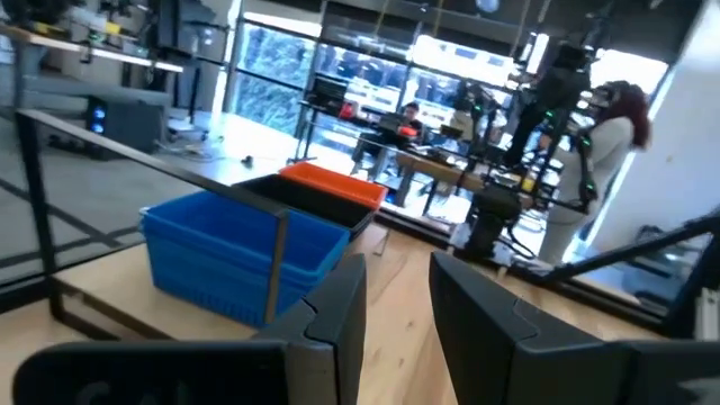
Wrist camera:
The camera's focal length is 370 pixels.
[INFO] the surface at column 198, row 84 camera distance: 4.287 metres.
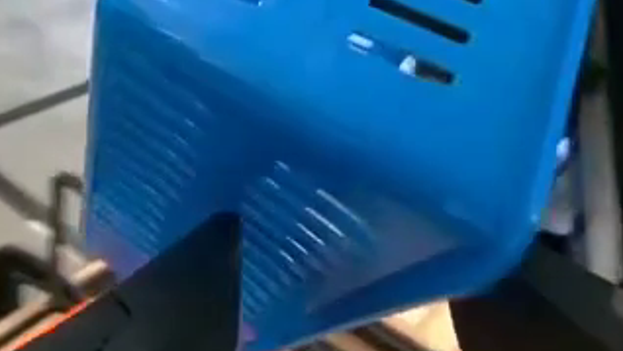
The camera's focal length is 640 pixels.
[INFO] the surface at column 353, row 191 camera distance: 0.079 metres.
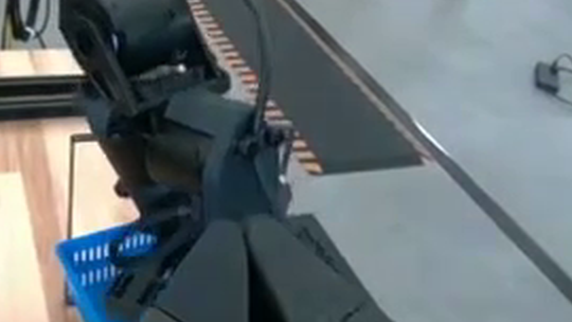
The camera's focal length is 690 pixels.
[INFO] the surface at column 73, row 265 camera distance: 0.564 metres.
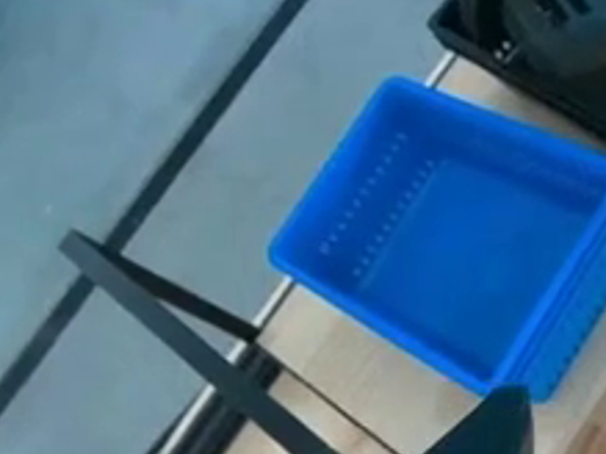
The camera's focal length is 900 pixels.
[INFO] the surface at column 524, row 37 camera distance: 0.313 metres.
